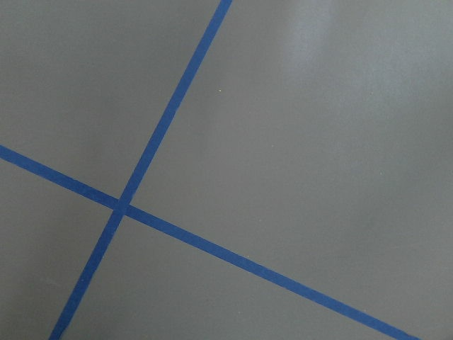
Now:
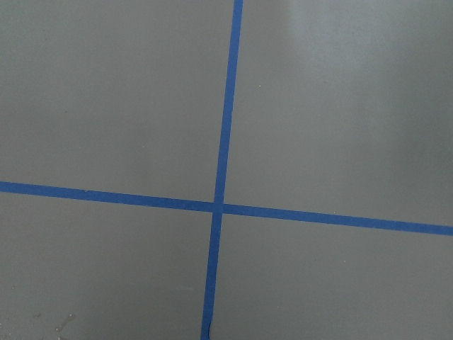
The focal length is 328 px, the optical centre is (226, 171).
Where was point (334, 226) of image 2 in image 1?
[242, 271]
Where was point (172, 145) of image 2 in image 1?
[96, 120]
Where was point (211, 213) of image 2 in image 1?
[111, 210]
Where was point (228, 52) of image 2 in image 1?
[198, 40]
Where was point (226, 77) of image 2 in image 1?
[186, 68]
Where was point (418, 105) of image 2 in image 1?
[384, 174]
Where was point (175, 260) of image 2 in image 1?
[52, 247]
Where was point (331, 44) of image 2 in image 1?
[315, 75]
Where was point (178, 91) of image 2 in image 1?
[126, 63]
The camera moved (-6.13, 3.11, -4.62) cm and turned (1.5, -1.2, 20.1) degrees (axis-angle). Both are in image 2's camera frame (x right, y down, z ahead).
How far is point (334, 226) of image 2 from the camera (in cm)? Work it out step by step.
Same point in image 1: (242, 271)
Lens distortion: small
Without the rotation = (242, 271) rotated by (-1.5, 1.2, -20.1) degrees = (284, 268)
Shift in x = 284 - 334 = -50 px
Pixels from centre = 284 - 226 = 58 px
Depth = (focal length * move right - pixels from centre * move ahead) / shift = (328 * (-6.13) - 58 * (-4.62)) / (-50) = (-2010.64 - (-267.96)) / (-50) = -1742.68 / (-50) = 34.9 cm
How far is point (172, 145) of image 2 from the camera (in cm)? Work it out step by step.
Same point in image 1: (96, 120)
Lens distortion: small
Without the rotation = (96, 120) rotated by (-1.5, 1.2, -20.1) degrees = (96, 175)
Shift in x = 96 - 172 = -76 px
Pixels from centre = 96 - 226 = -130 px
Depth = (focal length * move right - pixels from centre * move ahead) / shift = (328 * (-6.13) - (-130) * (-4.62)) / (-76) = (-2010.64 - 600.6) / (-76) = -2611.24 / (-76) = 34.4 cm
